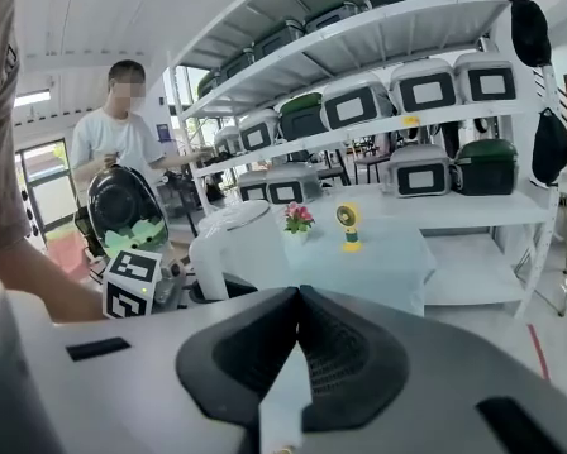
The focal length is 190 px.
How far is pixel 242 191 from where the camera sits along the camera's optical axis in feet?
4.826

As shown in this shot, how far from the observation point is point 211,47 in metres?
0.979

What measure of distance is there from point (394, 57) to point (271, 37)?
76.4 cm

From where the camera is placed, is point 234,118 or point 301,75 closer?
point 301,75

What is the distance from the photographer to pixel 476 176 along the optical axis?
2.021 feet

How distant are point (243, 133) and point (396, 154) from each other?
94.4 centimetres

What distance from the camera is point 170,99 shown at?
13.682ft

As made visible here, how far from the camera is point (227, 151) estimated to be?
51.67 inches

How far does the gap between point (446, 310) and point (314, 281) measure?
79.8 cm

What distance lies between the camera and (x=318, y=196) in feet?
4.081

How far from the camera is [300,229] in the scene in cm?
66.7

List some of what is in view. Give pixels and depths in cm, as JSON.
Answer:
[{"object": "kettle", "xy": [229, 240], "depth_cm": 28.5}]

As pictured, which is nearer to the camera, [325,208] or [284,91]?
[325,208]

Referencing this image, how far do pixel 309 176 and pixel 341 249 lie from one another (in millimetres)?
683

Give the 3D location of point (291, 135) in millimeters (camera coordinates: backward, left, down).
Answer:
(-992, -41, -509)

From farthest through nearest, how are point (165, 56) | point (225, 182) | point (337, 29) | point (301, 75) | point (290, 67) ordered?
point (225, 182) > point (165, 56) > point (301, 75) > point (290, 67) > point (337, 29)

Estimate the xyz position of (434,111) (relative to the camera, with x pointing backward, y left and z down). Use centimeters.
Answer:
(-46.5, -52.3, -38.1)

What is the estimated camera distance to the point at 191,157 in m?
1.298
